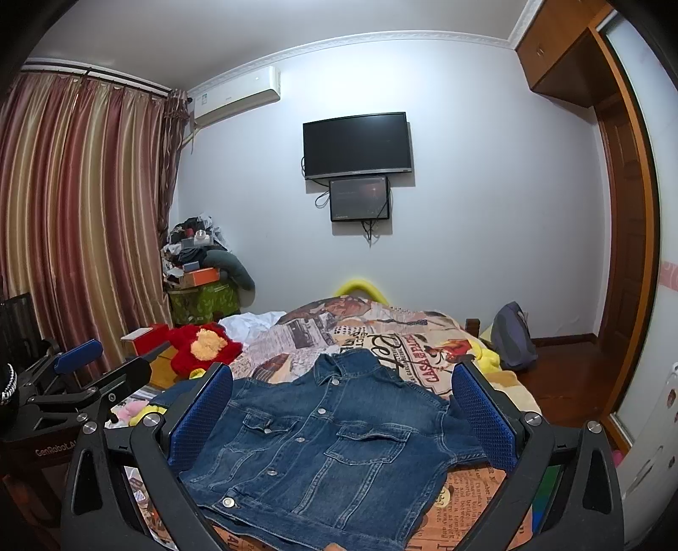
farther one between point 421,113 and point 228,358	point 421,113
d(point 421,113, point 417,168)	43 centimetres
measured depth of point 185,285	160 centimetres
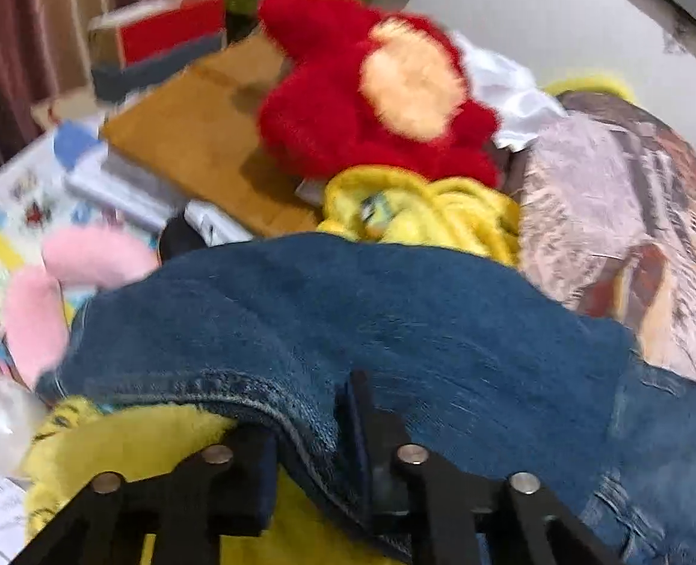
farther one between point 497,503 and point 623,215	point 623,215
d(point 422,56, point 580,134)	25 centimetres
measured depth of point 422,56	32 centimetres
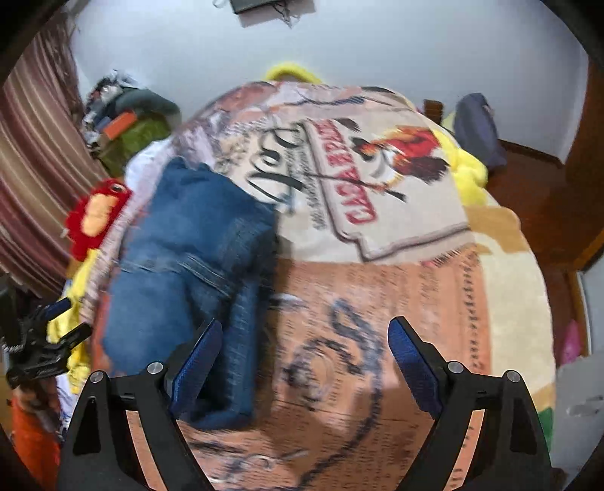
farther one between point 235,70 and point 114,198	point 235,70
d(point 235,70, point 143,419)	161 centimetres
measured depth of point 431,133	35 centimetres
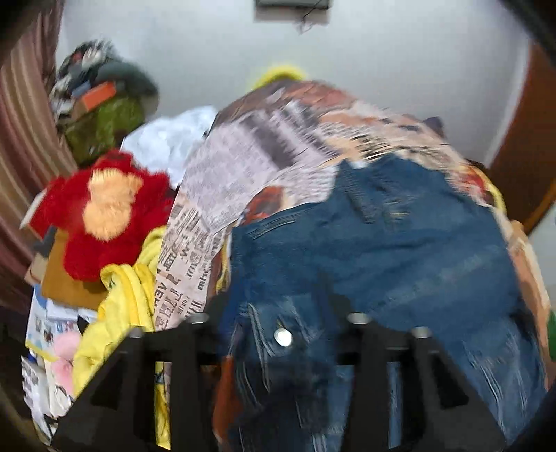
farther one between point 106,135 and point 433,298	point 106,135
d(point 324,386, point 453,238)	26 centimetres
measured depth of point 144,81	93 centimetres
